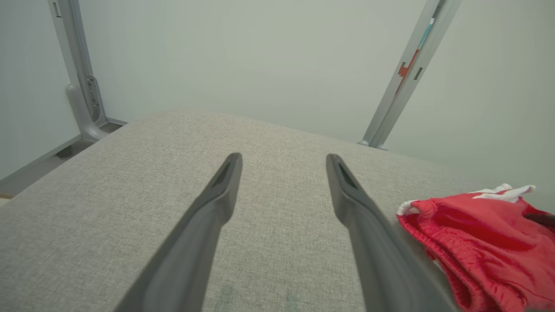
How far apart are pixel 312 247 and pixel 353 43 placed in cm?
56.0

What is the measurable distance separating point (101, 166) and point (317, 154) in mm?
286

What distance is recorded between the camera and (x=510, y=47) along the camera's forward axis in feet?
1.698

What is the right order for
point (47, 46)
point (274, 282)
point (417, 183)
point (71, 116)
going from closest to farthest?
point (274, 282) < point (417, 183) < point (47, 46) < point (71, 116)

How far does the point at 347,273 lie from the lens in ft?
0.600

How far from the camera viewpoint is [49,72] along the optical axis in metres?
0.549

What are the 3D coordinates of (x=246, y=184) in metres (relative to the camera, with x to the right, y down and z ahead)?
(-0.036, 0.043, 0.248)

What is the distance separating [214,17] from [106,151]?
49.0 centimetres

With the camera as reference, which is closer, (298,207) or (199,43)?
(298,207)

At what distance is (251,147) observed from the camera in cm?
31.8

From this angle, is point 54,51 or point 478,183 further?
point 54,51

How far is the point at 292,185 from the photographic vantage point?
10.28 inches

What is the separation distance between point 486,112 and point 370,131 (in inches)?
13.16

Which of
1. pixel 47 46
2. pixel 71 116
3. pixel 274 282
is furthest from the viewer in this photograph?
pixel 71 116

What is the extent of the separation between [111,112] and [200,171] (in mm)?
797

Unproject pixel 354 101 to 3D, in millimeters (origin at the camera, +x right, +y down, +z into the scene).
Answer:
(239, -144, 651)

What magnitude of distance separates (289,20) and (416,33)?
331mm

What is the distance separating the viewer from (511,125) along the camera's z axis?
24.25 inches

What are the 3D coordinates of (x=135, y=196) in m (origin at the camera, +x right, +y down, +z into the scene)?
(-0.145, 0.050, 0.212)

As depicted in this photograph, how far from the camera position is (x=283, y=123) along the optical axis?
0.726 meters

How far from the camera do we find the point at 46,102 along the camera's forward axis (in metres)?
0.559

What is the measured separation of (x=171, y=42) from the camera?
2.093ft

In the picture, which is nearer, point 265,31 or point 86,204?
point 86,204
